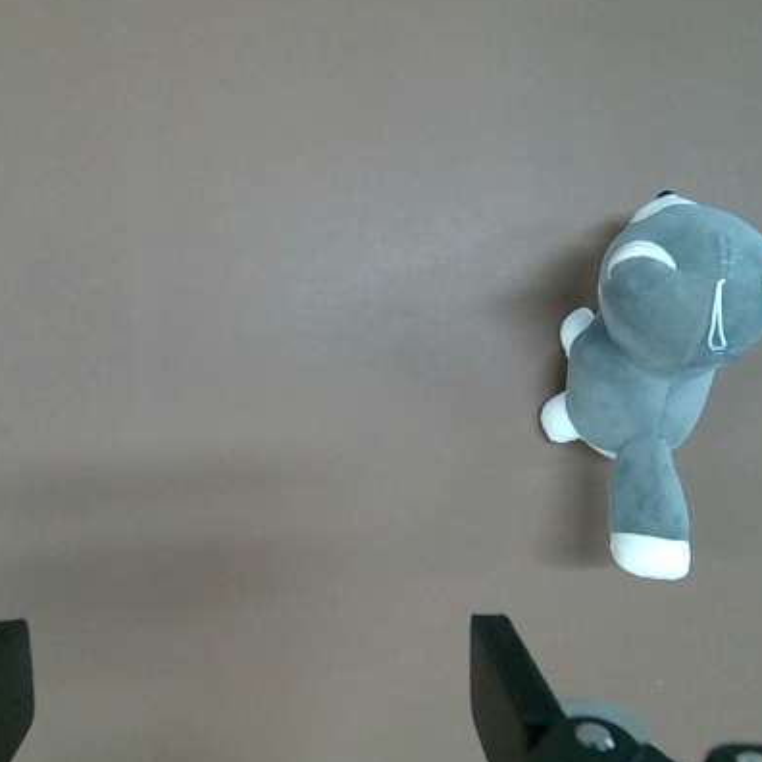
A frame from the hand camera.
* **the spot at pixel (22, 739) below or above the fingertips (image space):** below
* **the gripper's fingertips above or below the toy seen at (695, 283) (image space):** below
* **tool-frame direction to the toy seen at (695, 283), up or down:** up
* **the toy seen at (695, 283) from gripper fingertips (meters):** 0.421
